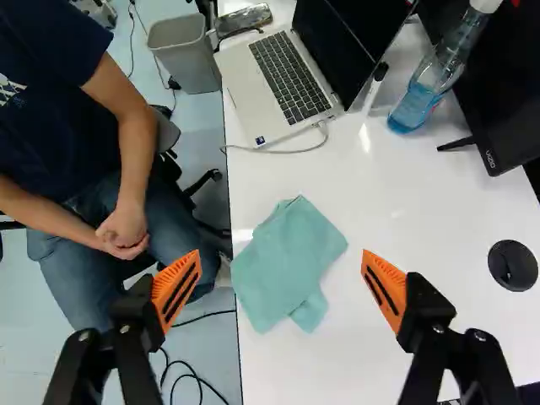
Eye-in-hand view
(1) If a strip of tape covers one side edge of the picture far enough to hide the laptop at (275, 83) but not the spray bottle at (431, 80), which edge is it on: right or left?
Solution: left
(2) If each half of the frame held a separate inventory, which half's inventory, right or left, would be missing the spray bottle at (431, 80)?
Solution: left
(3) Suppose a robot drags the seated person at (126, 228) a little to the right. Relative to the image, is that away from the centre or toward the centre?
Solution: toward the centre
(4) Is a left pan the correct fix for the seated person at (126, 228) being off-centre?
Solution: yes
